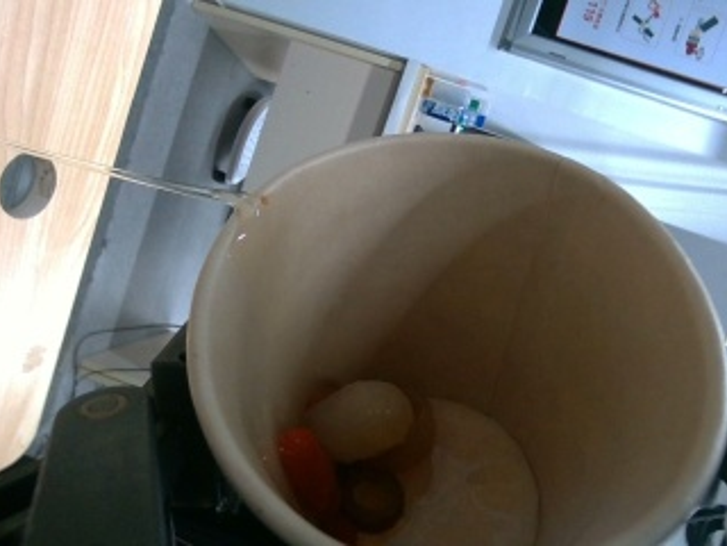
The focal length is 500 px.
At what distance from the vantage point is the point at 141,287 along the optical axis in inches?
68.54

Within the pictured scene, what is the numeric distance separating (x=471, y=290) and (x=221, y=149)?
77.57 inches

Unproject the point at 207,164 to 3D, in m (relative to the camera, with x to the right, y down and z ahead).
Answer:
(-0.585, -0.407, 1.883)

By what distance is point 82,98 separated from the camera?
380 millimetres

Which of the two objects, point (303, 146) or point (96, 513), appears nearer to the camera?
point (96, 513)

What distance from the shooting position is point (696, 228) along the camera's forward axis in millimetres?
1716

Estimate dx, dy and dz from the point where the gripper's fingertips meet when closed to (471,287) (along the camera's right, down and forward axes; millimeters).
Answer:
(15, -3, 16)

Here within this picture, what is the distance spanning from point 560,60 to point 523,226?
147.4 cm

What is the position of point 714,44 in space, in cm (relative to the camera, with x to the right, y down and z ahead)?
(96.6, -62.9, 130.9)

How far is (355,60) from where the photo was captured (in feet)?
4.721

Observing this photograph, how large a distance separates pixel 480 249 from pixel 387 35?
1457mm

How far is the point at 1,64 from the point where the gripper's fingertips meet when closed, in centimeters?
33.3

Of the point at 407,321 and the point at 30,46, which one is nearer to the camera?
the point at 407,321

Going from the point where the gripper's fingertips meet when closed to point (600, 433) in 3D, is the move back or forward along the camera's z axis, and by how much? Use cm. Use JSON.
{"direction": "back", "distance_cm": 2.0}

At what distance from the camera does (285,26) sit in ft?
4.755

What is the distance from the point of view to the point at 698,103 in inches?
52.54

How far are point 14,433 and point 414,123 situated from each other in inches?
53.57

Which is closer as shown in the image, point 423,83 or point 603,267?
point 603,267

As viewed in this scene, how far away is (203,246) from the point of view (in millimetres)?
2108

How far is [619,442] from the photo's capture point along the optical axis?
3.40 inches

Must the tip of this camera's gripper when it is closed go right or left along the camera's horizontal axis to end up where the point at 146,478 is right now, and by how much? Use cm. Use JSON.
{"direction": "left", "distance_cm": 3.7}

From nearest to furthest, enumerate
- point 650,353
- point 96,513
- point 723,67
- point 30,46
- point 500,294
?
1. point 96,513
2. point 650,353
3. point 500,294
4. point 30,46
5. point 723,67

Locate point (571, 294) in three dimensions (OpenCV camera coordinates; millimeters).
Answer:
(44, 5, 102)

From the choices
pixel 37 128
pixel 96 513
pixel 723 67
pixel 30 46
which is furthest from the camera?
pixel 723 67

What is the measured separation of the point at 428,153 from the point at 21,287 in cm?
39.9

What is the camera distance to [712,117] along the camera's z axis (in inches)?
52.52

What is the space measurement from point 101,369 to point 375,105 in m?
1.160
